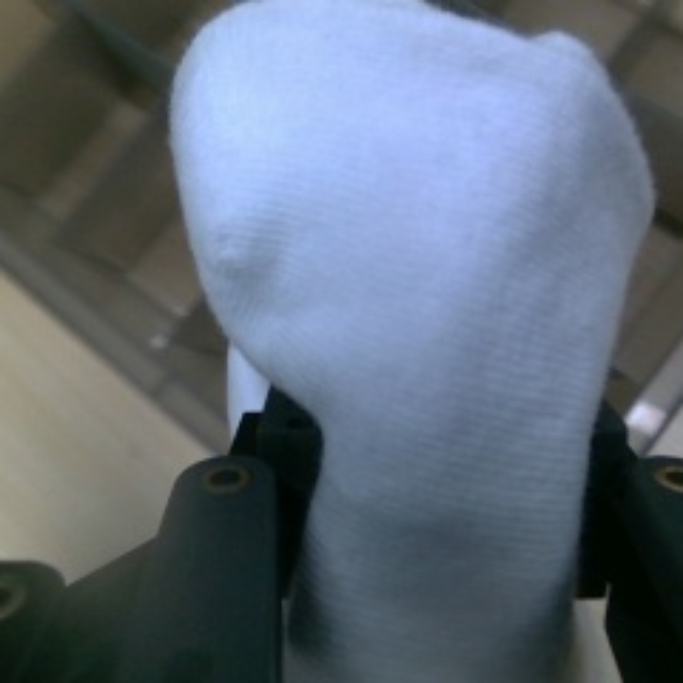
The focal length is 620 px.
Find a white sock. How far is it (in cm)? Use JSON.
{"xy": [414, 177], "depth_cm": 7.1}
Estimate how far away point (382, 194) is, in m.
0.07
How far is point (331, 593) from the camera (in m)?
0.08
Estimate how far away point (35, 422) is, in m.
0.25
